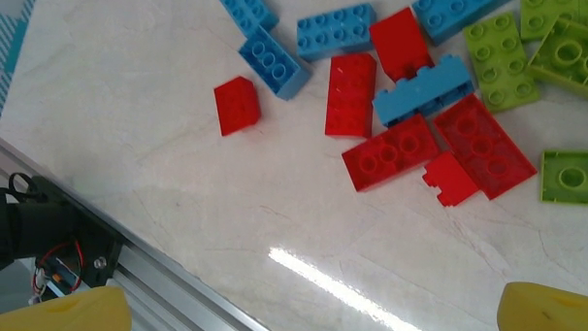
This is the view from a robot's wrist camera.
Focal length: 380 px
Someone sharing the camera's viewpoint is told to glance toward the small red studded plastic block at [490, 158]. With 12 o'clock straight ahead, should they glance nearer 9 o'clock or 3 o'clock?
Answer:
3 o'clock
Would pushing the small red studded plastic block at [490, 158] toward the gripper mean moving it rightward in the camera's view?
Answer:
no
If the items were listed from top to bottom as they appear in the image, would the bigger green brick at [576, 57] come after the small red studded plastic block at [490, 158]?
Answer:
no
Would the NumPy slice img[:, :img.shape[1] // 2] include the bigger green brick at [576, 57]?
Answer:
no
